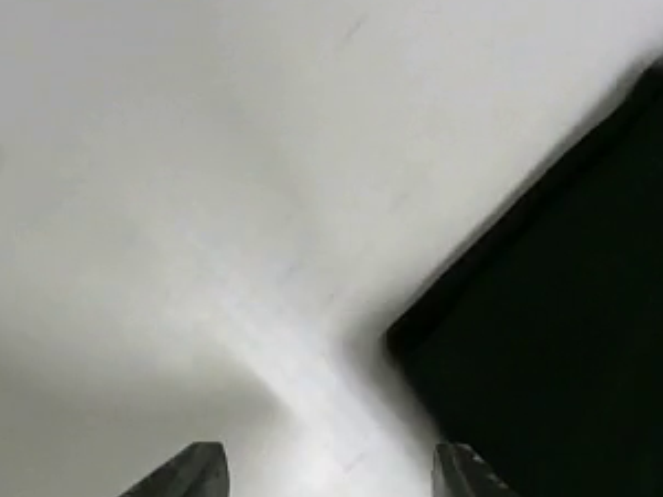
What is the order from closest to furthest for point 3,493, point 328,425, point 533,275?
point 3,493 < point 328,425 < point 533,275

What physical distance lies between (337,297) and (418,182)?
0.107 ft

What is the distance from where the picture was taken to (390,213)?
19.2cm

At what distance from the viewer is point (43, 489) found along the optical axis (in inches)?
6.22

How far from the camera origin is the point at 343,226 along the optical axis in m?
0.19

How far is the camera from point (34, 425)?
15.8 centimetres

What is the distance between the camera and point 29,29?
0.526ft

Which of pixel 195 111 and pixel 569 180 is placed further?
pixel 569 180

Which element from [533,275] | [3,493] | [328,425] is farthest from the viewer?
[533,275]

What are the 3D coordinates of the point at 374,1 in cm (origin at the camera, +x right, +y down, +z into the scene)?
(0.9, -5.2, 19.2)

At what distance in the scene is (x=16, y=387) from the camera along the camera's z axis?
15.6 centimetres

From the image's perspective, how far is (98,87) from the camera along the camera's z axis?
165 mm

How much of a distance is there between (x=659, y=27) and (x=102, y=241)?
0.503 feet

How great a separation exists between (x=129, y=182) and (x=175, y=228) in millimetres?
12

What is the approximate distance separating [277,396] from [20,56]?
0.264 ft

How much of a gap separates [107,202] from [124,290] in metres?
0.02

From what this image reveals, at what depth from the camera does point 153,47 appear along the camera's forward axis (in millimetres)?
170

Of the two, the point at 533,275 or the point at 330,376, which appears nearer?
the point at 330,376

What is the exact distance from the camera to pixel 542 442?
0.21 m

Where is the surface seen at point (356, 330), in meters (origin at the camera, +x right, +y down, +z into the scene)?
(0.006, 0.018, 0.188)

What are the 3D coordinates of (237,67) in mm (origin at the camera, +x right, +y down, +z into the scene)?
(-18, -35, 177)

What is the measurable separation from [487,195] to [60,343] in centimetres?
10.2
